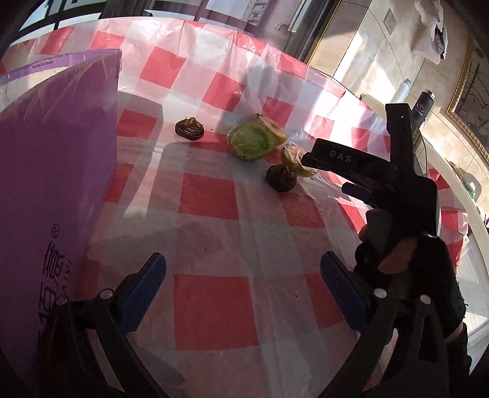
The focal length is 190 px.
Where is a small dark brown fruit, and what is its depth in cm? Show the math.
Pixel: (282, 178)
Edge pixels: (268, 169), (293, 186)
Size in pixels = sqrt((293 - 268)^2 + (186 - 169)^2) = 30 px
True size ≈ 3.8 cm
Distance from the camera = focal length * true size / size in pixels = 190 * 3.8 / 30 = 24.1 cm
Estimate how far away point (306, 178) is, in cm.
28.5
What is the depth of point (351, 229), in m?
0.24
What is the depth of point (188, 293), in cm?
11.5
